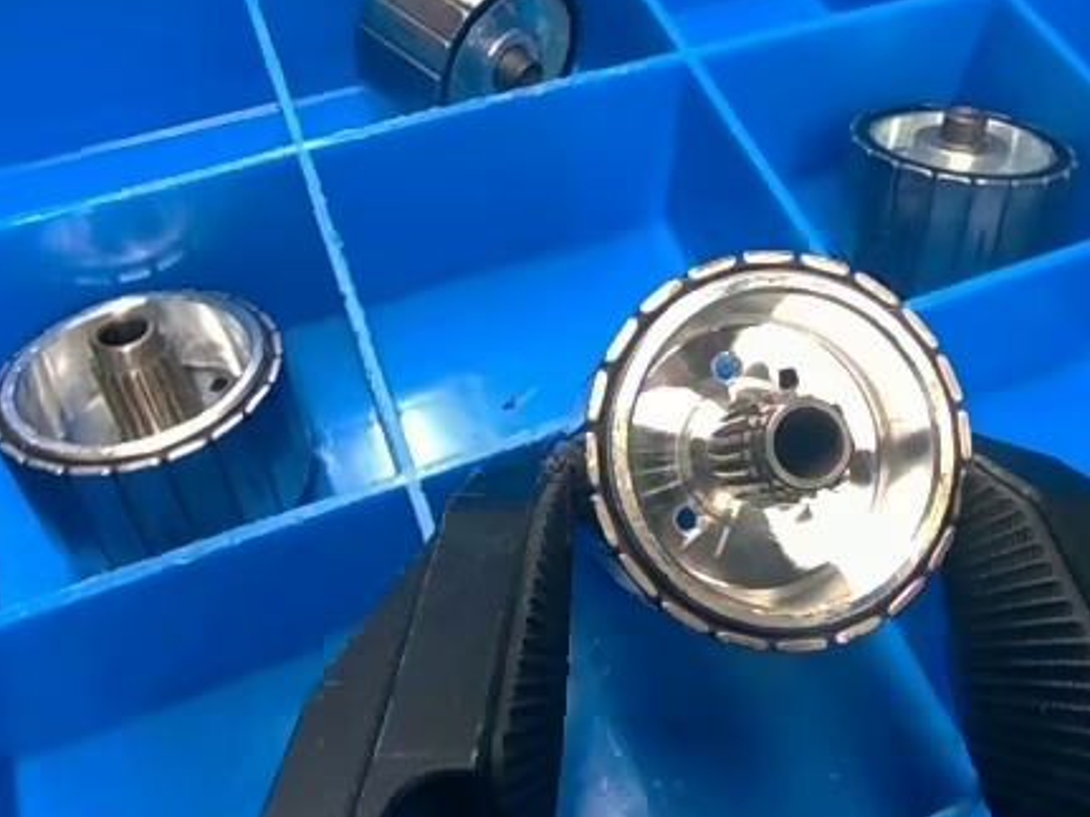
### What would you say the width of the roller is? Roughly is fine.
3 cm

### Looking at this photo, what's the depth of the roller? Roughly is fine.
9 cm

